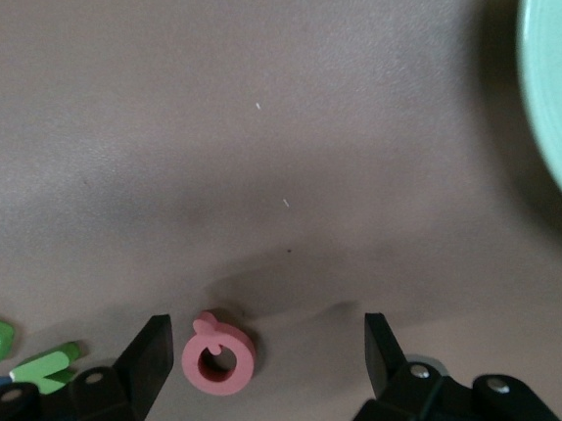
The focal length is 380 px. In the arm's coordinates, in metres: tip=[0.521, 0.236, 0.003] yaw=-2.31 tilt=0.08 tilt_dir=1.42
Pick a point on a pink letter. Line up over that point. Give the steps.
Pink letter: pixel (218, 361)
Where the gripper would land: (270, 316)
Gap right in the picture ≈ -0.024 m
Gap up in the picture ≈ -0.024 m
Picture right, in the arm's axes = (cos(yaw), sin(yaw)) = (cos(-2.31), sin(-2.31)) = (-0.674, -0.739)
Picture up, in the arm's axes = (-sin(yaw), cos(yaw)) = (0.739, -0.674)
Move = gap right * picture right + gap up * picture up = -0.024 * (-0.674, -0.739) + (-0.024) * (0.739, -0.674) = (-0.002, 0.034) m
Target = tip + move = (0.521, 0.236) + (-0.002, 0.034) = (0.519, 0.270) m
Distance to move = sqrt((-0.002)^2 + 0.034^2) = 0.034 m
Lined up to begin with (within 0.02 m)? 0.034 >= 0.02, so no
